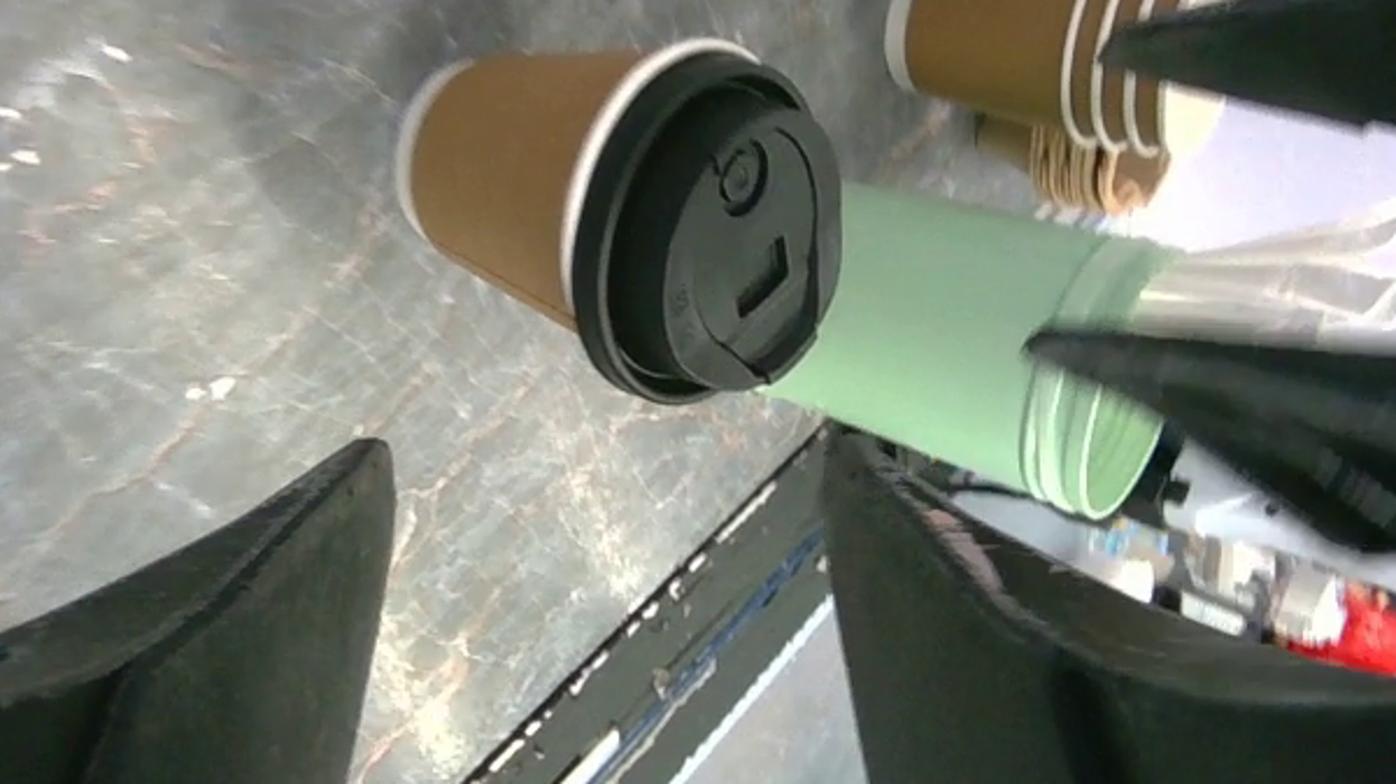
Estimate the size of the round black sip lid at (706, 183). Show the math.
Real size ≈ 8.1 cm
Opposite edges: (706, 56), (706, 396)
Size in the image = 396 − 56 = 340 px
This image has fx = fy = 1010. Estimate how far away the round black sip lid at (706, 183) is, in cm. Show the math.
Depth = focal length × real size ÷ size in the image = 1010 × 8.1 ÷ 340 = 24.1 cm
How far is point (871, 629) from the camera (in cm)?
11.8
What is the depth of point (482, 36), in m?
0.306
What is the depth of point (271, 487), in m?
0.297
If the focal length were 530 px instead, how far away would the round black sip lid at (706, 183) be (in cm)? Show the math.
Depth = focal length × real size ÷ size in the image = 530 × 8.1 ÷ 340 = 12.6 cm
